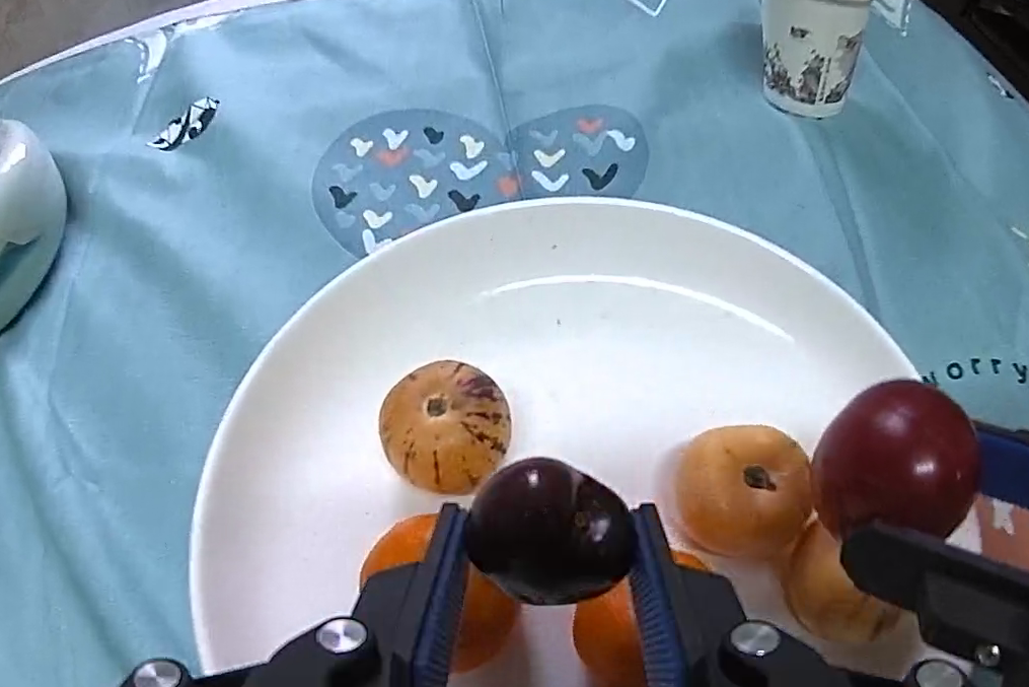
Exceeds 1 centimeter in width: the dark plum? Yes or no? Answer: Yes.
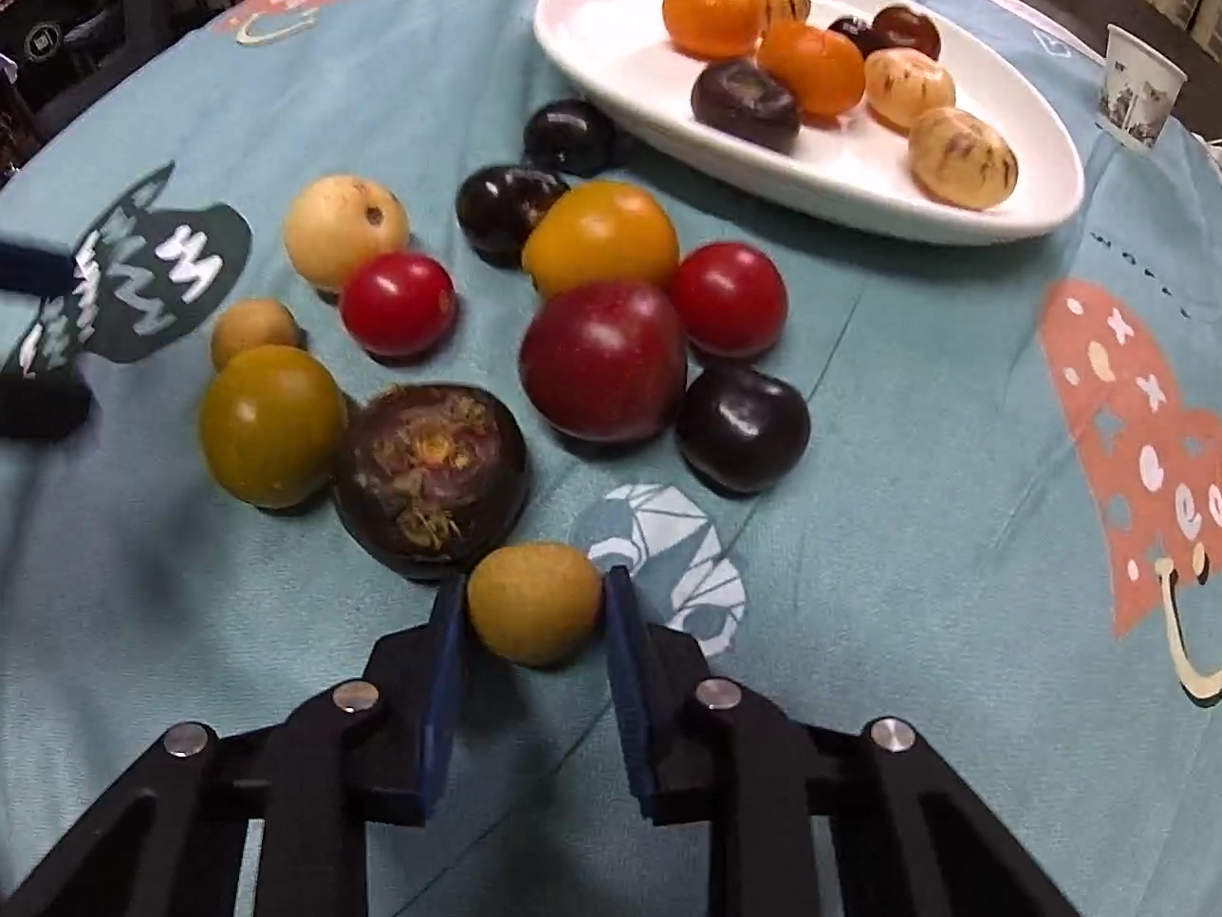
Exceeds 1.1 centimeters in width: the small tan round fruit? Yes or no? Answer: Yes.
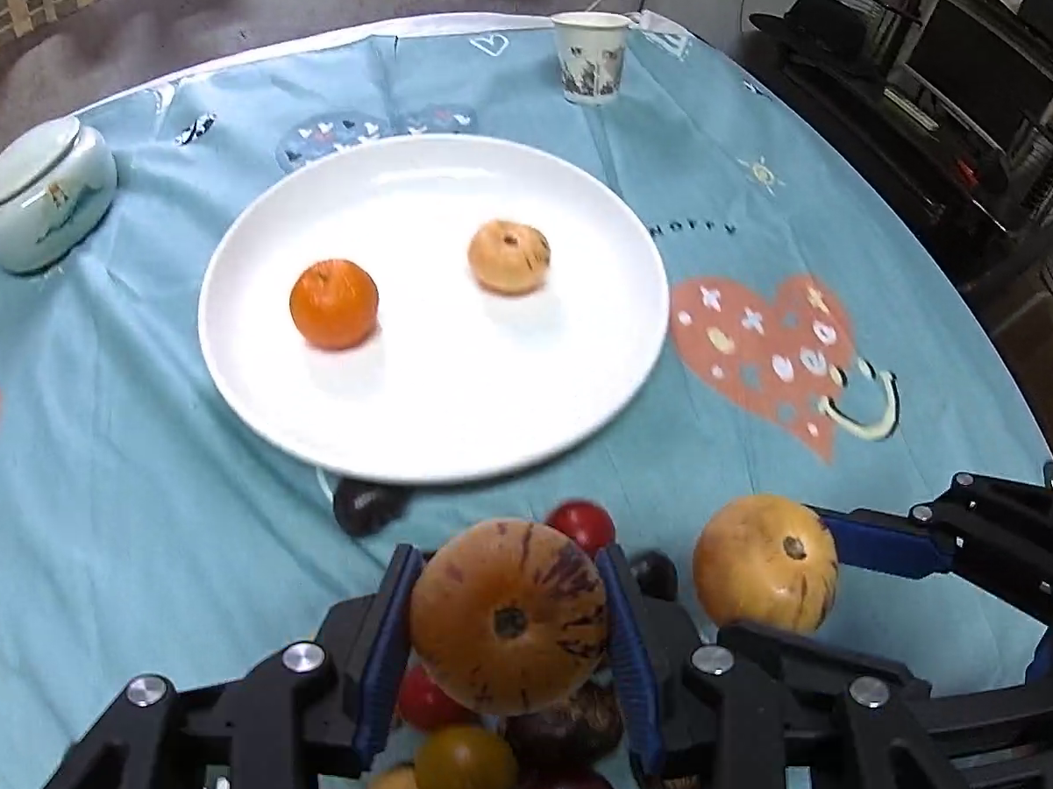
Exceeds 3.3 centimeters in width: the pale fruit? Yes or no? Answer: Yes.
